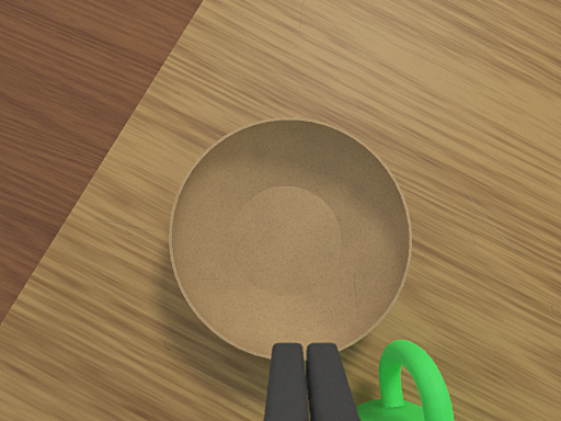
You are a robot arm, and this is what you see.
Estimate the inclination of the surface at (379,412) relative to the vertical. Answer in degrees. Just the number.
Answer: 4
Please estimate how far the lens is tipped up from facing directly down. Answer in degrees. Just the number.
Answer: 11
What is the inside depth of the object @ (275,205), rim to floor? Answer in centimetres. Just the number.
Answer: 3.1
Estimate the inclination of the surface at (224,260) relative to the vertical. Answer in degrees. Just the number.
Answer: 60
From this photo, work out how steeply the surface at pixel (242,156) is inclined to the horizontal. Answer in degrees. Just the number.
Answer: 48
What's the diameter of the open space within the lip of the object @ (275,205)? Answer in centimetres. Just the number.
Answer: 11.0
